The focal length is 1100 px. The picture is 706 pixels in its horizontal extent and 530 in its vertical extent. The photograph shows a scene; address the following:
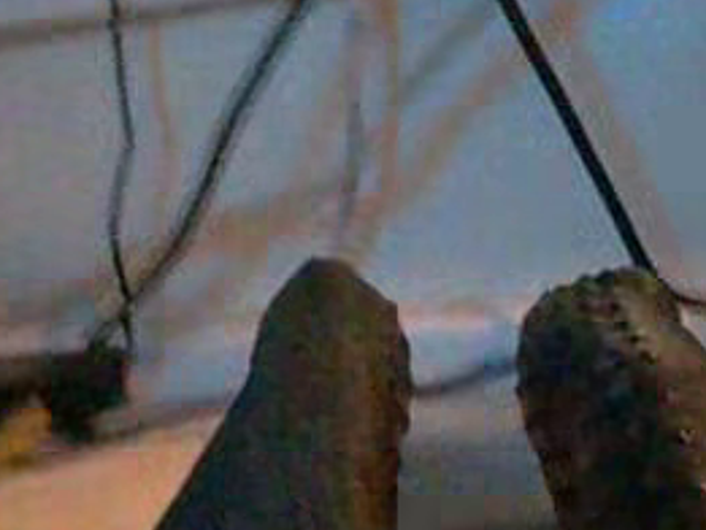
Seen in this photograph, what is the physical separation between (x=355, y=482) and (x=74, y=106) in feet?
1.64

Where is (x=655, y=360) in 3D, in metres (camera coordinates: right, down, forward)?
(0.023, 0.007, 0.081)

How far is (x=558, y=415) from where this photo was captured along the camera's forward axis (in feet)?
0.29

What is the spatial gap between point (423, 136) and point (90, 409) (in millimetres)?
206

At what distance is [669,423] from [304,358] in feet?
0.09

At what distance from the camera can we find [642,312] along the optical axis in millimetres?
90

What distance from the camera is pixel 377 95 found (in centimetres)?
48.7

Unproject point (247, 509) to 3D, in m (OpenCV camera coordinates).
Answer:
(-0.006, 0.015, 0.068)

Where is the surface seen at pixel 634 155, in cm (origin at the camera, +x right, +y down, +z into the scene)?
(11.9, -4.7, 45.6)

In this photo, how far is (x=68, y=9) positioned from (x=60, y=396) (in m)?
0.18

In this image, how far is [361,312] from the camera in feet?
0.30

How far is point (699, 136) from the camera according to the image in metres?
0.44

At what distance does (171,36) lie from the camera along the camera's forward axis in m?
0.51

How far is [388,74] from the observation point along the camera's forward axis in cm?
48.2

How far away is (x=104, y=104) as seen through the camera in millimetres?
536

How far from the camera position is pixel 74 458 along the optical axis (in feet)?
1.64
